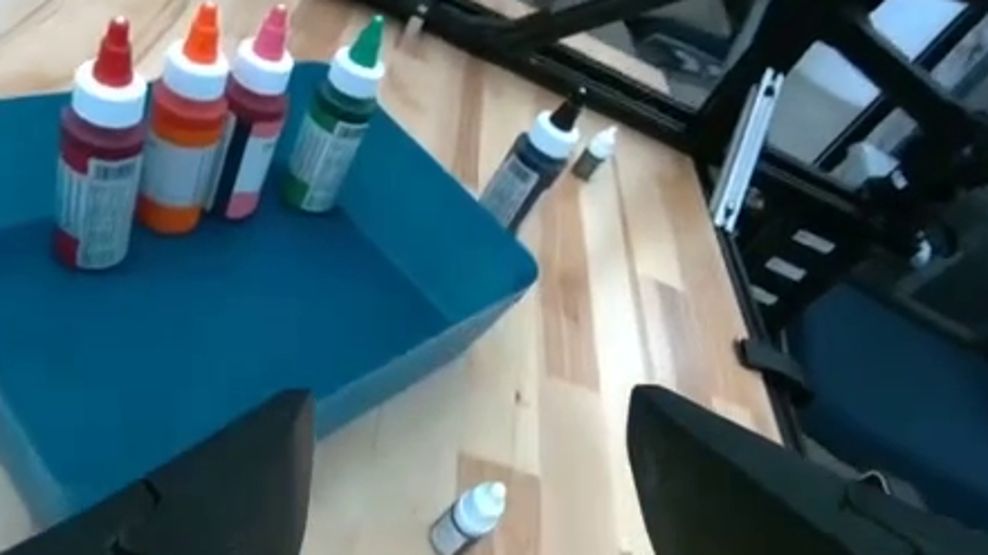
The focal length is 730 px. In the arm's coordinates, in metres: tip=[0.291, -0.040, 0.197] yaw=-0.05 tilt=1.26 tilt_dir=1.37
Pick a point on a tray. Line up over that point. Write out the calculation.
Tray: pixel (104, 365)
Where the gripper would land: below the picture
Gap right in the picture ≈ -0.075 m
Gap up in the picture ≈ 0.152 m
Picture right, in the arm's axes = (cos(yaw), sin(yaw)) = (cos(-0.05), sin(-0.05)) = (0.999, -0.050)
Picture up, in the arm's axes = (-sin(yaw), cos(yaw)) = (0.050, 0.999)
Move = gap right × picture right + gap up × picture up = -0.075 × (0.999, -0.050) + 0.152 × (0.050, 0.999) = (-0.067, 0.156) m
Goal = tip + move = (0.291, -0.040) + (-0.067, 0.156) = (0.224, 0.116) m
Length of the move = √((-0.067)² + 0.156²) = 0.170 m
Lined up before moving (within 0.02 m)? 0.170 ≥ 0.02, so no
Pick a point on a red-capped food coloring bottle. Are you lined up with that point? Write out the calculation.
Red-capped food coloring bottle: pixel (104, 133)
Where the gripper would land: below the picture
Gap right in the picture ≈ -0.102 m
Gap up in the picture ≈ 0.195 m
Picture right, in the arm's axes = (cos(yaw), sin(yaw)) = (cos(-0.05), sin(-0.05)) = (0.999, -0.050)
Picture up, in the arm's axes = (-sin(yaw), cos(yaw)) = (0.050, 0.999)
Move = gap right × picture right + gap up × picture up = -0.102 × (0.999, -0.050) + 0.195 × (0.050, 0.999) = (-0.092, 0.200) m
Goal = tip + move = (0.291, -0.040) + (-0.092, 0.200) = (0.199, 0.160) m
Length of the move = √((-0.092)² + 0.200²) = 0.220 m
Lined up (within 0.02 m)? 0.220 ≥ 0.02, so no
